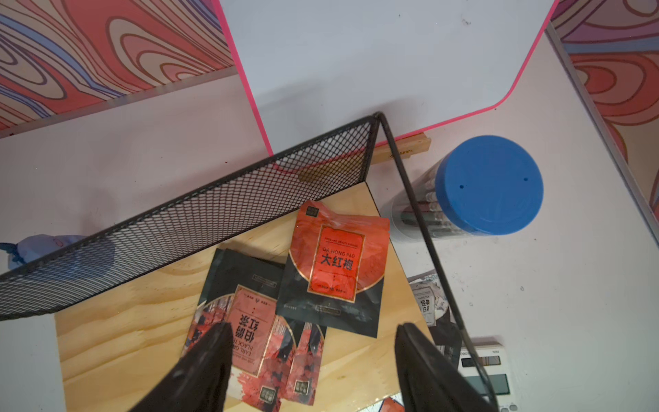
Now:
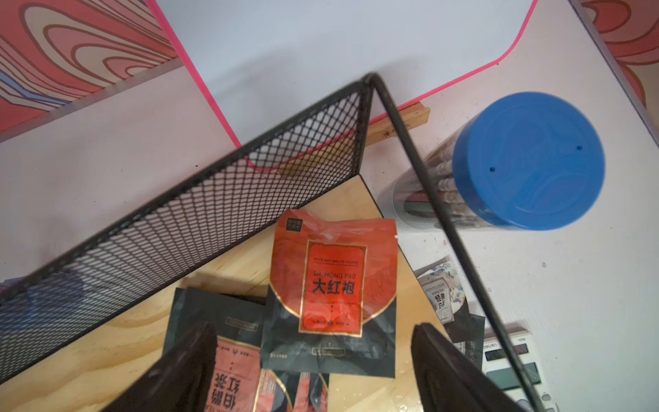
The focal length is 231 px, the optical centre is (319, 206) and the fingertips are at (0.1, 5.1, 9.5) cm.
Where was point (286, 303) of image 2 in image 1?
[299, 269]
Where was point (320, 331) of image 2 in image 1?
[323, 293]
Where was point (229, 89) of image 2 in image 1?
[269, 104]
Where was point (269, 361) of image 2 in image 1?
[283, 310]
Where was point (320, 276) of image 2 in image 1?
[328, 252]
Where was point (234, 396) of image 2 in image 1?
[253, 333]
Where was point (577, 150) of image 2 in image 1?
[524, 181]
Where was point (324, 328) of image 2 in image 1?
[327, 292]
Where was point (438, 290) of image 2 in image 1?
[424, 296]
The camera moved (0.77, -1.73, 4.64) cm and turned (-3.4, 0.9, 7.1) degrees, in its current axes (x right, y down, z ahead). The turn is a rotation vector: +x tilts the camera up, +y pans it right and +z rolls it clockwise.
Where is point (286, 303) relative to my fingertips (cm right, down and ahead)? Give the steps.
Match in image 1: (299, 269)
Lens distortion: small
Without the rotation = (299, 269) rotated by (3.4, -0.9, -7.1) degrees = (303, 257)
Disparity in y = 257 − 303 = -46 px
Pixels from centre = 257 − 206 = 51 px
Depth = (focal length × move down − pixels from centre × move ahead) ÷ disparity = (231 × (-1.73) − 51 × 4.64) ÷ (-46) = (-399.63 − 236.64) ÷ (-46) = -636.27 ÷ (-46) = 13.8 cm
Right of the camera ≈ -2.0 cm
Down from the camera ≈ 5.4 cm
From the fingertips = (right, down, depth) − fingertips = (-2.0, 5.4, 13.8) − (0.1, 5.1, 9.5) = (-2.1, 0.3, 4.3) cm
If I closed now, would that point be between the fingertips? no
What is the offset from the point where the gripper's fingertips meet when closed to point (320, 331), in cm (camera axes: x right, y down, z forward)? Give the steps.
Match in image 1: (323, 293)
Lens distortion: small
Without the rotation = (323, 293) rotated by (3.4, -0.9, -7.1) degrees = (329, 277)
Disparity in y = 277 − 331 = -54 px
Pixels from centre = 277 − 206 = 71 px
Depth = (focal length × move down − pixels from centre × move ahead) ÷ disparity = (231 × (-1.73) − 71 × 4.64) ÷ (-54) = (-399.63 − 329.44) ÷ (-54) = -729.07 ÷ (-54) = 13.5 cm
Right of the camera ≈ 0.0 cm
Down from the camera ≈ 6.8 cm
From the fingertips = (right, down, depth) − fingertips = (0.0, 6.8, 13.5) − (0.1, 5.1, 9.5) = (-0.1, 1.7, 4.0) cm
If I closed now, would that point be between the fingertips? no
